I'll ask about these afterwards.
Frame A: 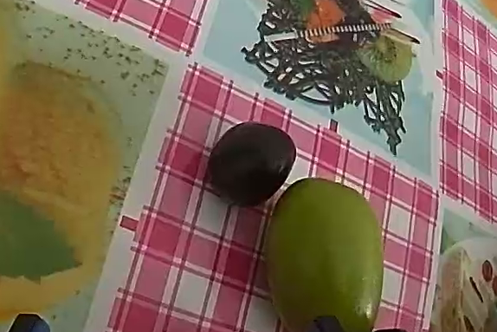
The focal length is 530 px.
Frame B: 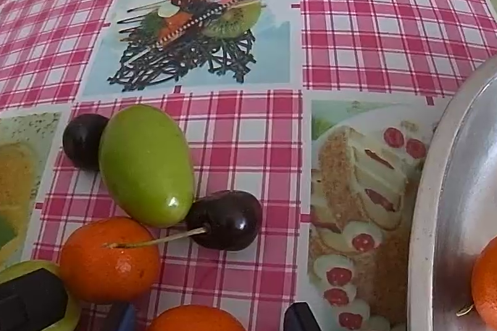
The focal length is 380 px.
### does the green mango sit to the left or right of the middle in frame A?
right

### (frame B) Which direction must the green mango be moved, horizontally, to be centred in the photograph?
right

